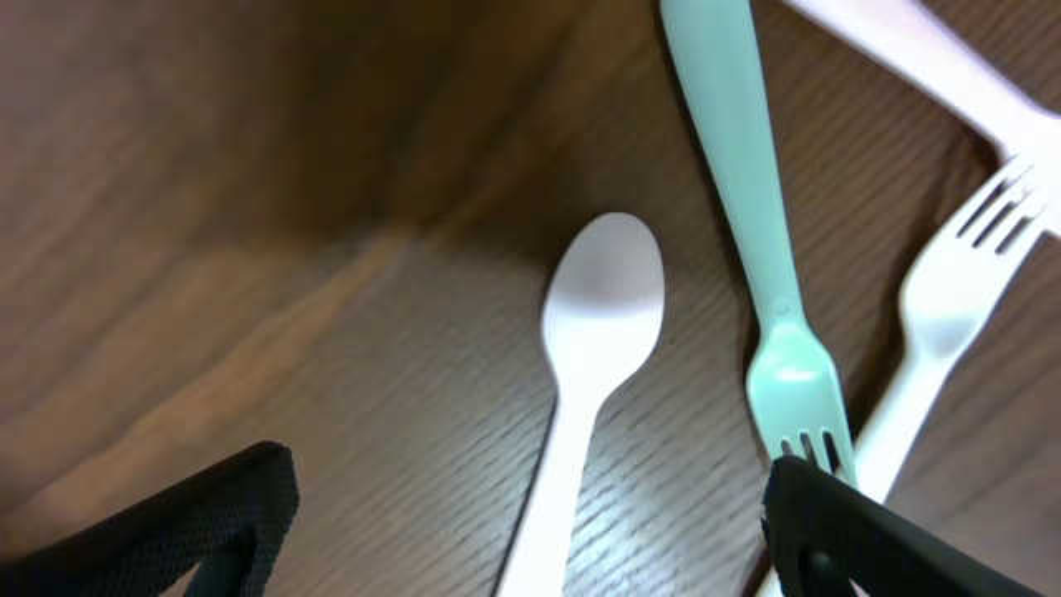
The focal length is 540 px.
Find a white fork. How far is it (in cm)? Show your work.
Pixel: (970, 259)
Edges: (856, 455), (1027, 163)
Size in the image = √((1027 − 856)² + (455 − 163)²) = 338 px
Physical size ≈ 9.5 cm
Depth = focal length × physical size / size in the image = 540 × 9.5 / 338 = 15.2 cm
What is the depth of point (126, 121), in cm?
16.0
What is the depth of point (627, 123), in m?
0.155
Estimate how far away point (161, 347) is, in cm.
16.9
